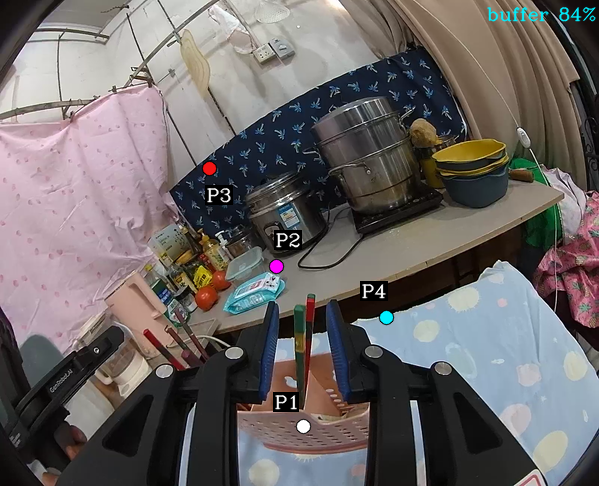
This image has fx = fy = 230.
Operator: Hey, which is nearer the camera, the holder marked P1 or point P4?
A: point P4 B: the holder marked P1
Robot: B
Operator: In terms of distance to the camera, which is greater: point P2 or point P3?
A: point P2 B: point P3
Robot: B
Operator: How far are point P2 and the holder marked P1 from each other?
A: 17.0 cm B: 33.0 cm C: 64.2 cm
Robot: C
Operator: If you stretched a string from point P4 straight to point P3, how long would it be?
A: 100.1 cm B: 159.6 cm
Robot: A
